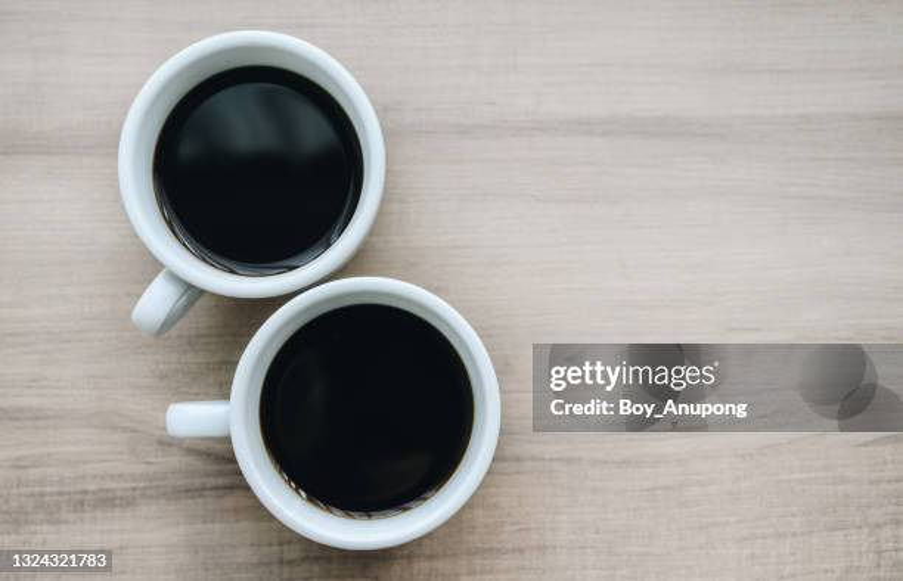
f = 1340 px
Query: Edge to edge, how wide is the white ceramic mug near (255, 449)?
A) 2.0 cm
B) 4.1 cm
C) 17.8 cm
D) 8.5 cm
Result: D
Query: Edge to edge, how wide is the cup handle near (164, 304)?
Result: 1.4 cm
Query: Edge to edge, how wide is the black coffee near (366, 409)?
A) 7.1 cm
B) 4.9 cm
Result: A
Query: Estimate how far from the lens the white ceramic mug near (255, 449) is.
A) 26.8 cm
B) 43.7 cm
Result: B
